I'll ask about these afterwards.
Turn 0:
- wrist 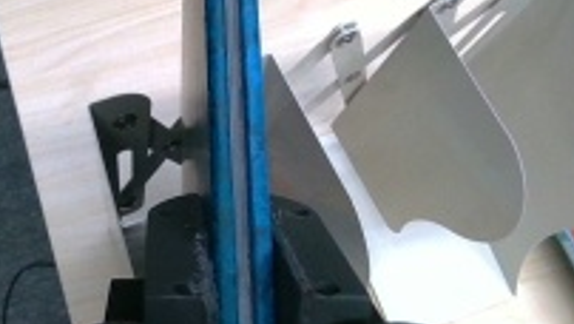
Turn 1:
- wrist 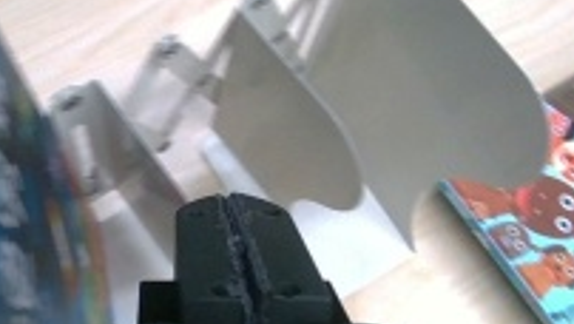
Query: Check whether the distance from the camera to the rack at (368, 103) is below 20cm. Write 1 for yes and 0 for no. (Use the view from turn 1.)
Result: 0
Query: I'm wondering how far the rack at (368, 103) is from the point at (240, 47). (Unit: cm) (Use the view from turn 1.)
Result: approx. 10.6cm
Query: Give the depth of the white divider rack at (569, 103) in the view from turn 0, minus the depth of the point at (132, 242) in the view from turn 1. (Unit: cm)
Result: -5.2cm
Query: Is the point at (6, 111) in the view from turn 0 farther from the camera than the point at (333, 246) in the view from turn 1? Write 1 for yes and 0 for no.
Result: 1
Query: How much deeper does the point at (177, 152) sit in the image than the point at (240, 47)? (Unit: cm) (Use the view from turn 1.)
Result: approx. 10.8cm
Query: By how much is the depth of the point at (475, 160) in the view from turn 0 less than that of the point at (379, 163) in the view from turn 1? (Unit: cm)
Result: 11.7cm
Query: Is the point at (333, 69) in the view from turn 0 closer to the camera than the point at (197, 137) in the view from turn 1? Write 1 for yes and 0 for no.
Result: 1
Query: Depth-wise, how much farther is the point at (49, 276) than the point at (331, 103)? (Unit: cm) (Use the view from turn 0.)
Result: approx. 51.5cm
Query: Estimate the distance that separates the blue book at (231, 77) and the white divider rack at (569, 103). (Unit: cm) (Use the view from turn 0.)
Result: approx. 27.6cm
